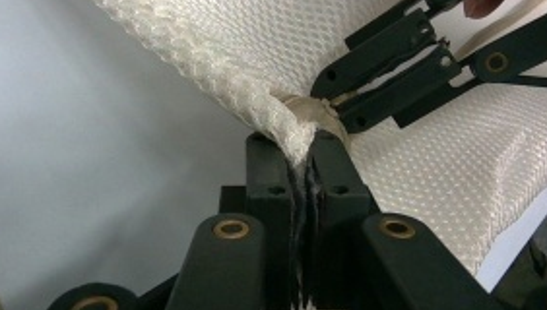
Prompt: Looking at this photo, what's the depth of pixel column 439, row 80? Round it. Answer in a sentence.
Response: Seen from the camera, pixel column 439, row 80 lies at a depth of 0.12 m.

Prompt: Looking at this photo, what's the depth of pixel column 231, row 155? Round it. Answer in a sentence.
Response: Seen from the camera, pixel column 231, row 155 lies at a depth of 0.15 m.

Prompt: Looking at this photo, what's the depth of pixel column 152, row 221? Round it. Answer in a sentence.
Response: Seen from the camera, pixel column 152, row 221 lies at a depth of 0.13 m.

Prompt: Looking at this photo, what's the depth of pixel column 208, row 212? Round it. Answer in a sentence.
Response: Seen from the camera, pixel column 208, row 212 lies at a depth of 0.14 m.

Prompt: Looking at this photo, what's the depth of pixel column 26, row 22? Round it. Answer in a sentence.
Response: Seen from the camera, pixel column 26, row 22 lies at a depth of 0.15 m.

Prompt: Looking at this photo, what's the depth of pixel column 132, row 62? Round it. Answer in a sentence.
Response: Seen from the camera, pixel column 132, row 62 lies at a depth of 0.16 m.

